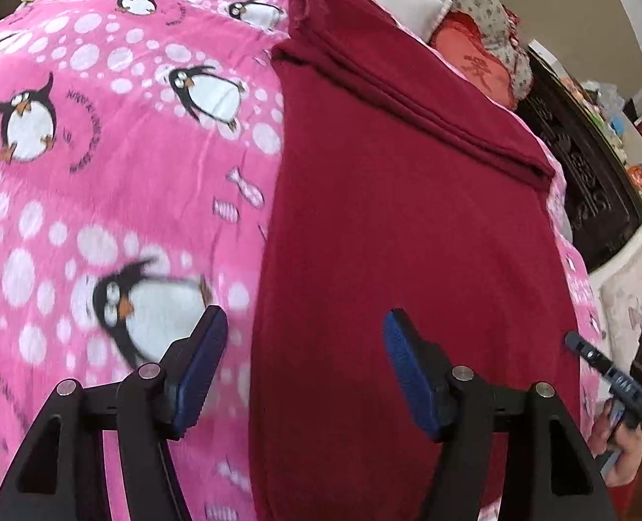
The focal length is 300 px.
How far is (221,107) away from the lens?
0.157 m

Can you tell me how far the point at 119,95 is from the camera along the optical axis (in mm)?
117

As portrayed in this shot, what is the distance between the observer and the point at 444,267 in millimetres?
188

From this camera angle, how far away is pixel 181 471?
0.290 ft

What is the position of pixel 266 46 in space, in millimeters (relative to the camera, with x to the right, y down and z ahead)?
(-44, -177, 203)

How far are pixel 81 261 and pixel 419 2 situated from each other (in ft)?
3.145

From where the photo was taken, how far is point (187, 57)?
0.151 meters

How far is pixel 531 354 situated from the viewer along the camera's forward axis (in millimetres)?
199

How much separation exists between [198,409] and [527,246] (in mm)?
306

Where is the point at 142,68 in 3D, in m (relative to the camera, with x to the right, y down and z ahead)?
(-0.105, -0.113, 0.129)

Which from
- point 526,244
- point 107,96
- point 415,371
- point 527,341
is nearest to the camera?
point 415,371

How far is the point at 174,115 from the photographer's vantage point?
13.7cm

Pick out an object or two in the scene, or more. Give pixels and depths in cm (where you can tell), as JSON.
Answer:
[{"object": "red cushion", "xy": [476, 52], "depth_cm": 72.3}, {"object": "pink penguin blanket", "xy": [62, 165], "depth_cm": 9.3}, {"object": "floral quilt", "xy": [185, 157], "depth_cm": 13.5}, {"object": "dark carved cabinet", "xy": [589, 176]}, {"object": "dark red garment", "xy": [406, 225], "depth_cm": 18.6}]

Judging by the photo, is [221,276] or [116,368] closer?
[116,368]

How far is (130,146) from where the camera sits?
0.117m

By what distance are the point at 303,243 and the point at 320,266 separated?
0.046ft

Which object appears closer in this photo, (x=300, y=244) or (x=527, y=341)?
(x=300, y=244)

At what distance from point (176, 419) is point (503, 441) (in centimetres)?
20.2
